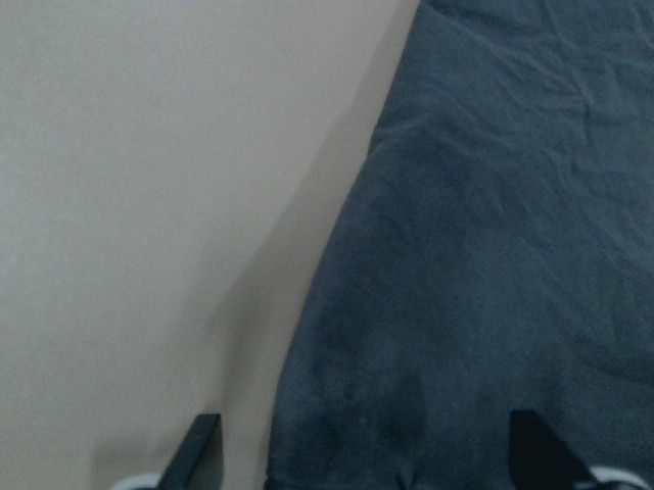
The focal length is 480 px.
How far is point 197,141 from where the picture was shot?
6.53 inches

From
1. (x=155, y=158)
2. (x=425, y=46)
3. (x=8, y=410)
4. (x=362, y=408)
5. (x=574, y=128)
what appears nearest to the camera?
(x=8, y=410)

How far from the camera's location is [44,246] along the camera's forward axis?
0.475 feet

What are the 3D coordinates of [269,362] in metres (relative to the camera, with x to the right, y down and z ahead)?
(-0.021, 0.041, 0.170)

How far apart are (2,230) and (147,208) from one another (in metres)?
0.041

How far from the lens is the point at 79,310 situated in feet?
0.482

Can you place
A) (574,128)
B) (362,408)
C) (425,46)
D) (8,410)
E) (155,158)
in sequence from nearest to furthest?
(8,410)
(155,158)
(362,408)
(425,46)
(574,128)

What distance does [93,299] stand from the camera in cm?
14.9

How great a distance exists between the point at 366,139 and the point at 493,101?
2.91 inches

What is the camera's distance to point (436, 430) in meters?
0.193

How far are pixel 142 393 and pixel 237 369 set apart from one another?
31 mm

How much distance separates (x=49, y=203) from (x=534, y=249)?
7.92 inches

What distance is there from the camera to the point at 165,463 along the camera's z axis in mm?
154

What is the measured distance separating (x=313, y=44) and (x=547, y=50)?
0.134m

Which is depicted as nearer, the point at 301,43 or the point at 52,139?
the point at 52,139

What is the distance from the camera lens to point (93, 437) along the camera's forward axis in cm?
14.5

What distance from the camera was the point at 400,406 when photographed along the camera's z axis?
0.618 feet

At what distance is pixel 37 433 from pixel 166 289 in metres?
0.055

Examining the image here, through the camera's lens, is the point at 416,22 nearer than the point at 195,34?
No

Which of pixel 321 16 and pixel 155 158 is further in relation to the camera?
pixel 321 16

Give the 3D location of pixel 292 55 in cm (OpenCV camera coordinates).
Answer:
(-1.3, -7.4, 18.3)

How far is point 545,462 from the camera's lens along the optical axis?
0.123m

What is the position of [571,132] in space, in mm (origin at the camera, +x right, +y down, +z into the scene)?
(127, -60, 247)
